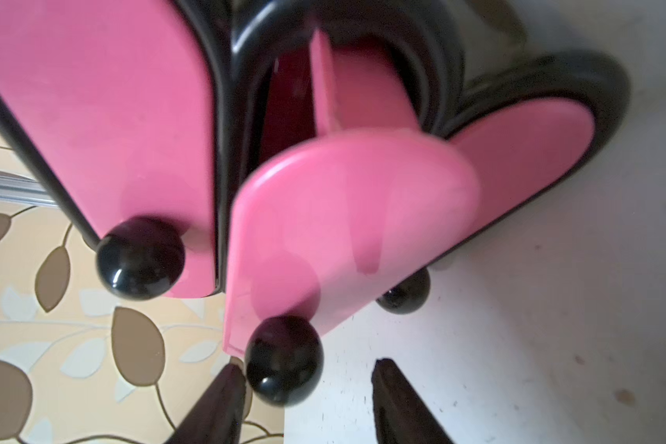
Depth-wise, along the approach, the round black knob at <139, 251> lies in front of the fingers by 1.5 centimetres.
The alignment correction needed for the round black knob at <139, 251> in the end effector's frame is 5.7 centimetres left and 4.1 centimetres up.
